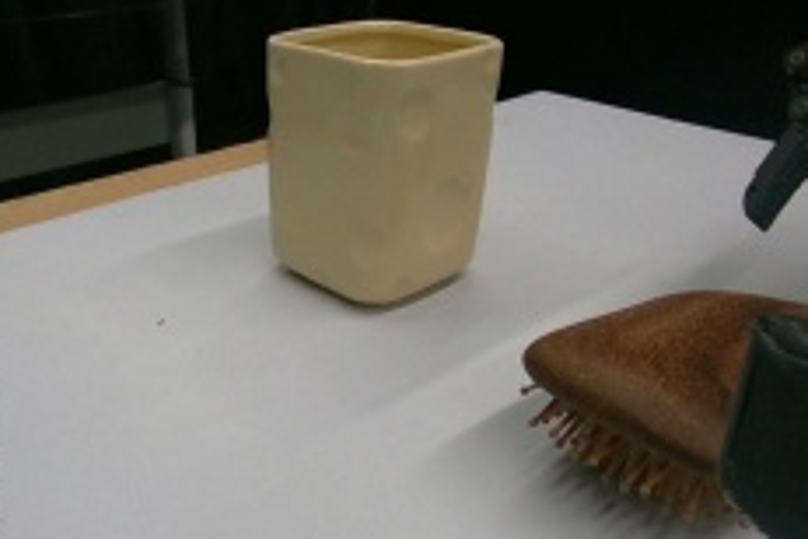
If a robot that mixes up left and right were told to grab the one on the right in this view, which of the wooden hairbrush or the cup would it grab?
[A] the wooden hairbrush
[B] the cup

[B] the cup

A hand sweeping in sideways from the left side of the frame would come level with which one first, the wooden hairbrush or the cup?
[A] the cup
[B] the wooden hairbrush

[A] the cup

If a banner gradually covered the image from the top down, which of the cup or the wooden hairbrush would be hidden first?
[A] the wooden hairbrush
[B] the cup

[B] the cup

